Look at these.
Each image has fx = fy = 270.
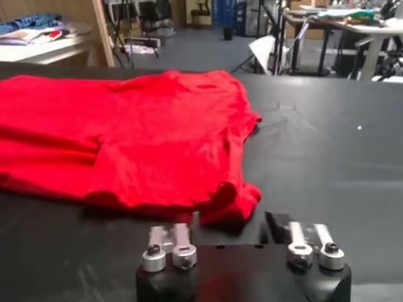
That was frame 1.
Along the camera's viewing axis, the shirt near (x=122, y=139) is 0.348 meters out.
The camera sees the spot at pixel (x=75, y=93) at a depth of 0.496 meters.
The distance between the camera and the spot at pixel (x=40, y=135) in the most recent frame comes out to 0.338 meters.
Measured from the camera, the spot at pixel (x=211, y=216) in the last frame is 0.256 meters away.
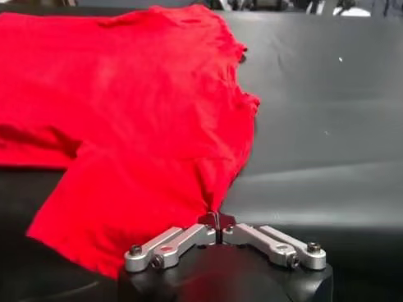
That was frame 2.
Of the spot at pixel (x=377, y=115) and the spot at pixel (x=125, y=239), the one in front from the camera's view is the spot at pixel (x=125, y=239).
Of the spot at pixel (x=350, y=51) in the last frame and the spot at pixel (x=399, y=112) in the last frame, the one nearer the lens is the spot at pixel (x=399, y=112) in the last frame.
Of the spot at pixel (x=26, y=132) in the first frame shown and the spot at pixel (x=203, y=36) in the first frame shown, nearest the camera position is the spot at pixel (x=26, y=132) in the first frame shown.
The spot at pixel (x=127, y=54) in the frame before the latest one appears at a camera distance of 4.236 meters.
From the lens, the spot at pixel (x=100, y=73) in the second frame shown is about 0.415 meters away.
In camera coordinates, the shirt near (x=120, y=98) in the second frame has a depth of 0.371 meters.
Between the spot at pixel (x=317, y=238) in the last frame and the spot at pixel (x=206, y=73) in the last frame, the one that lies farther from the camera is the spot at pixel (x=206, y=73) in the last frame.
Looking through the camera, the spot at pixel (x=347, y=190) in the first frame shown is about 0.267 meters away.
